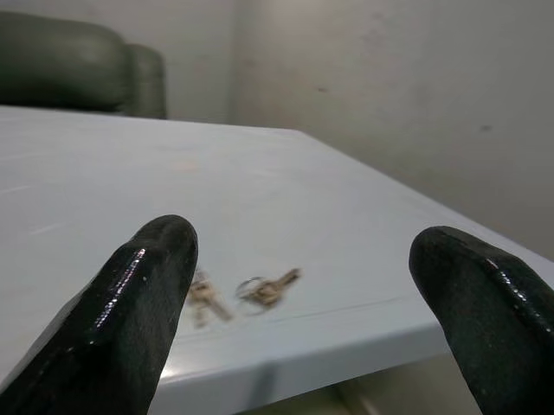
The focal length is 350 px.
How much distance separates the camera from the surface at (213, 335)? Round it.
0.23 meters
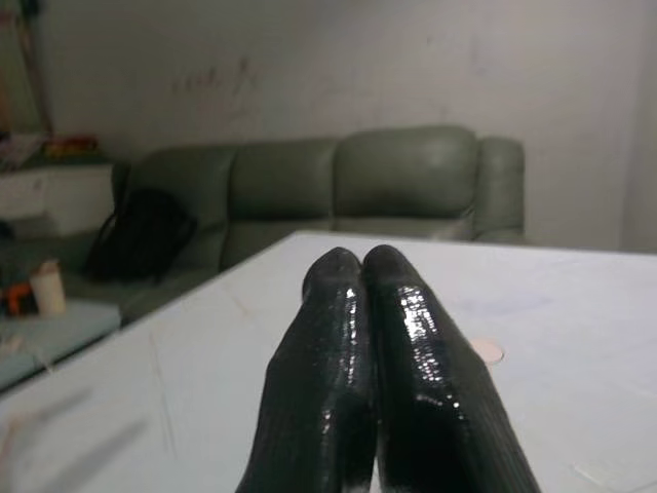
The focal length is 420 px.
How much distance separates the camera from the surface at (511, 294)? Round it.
0.52 meters
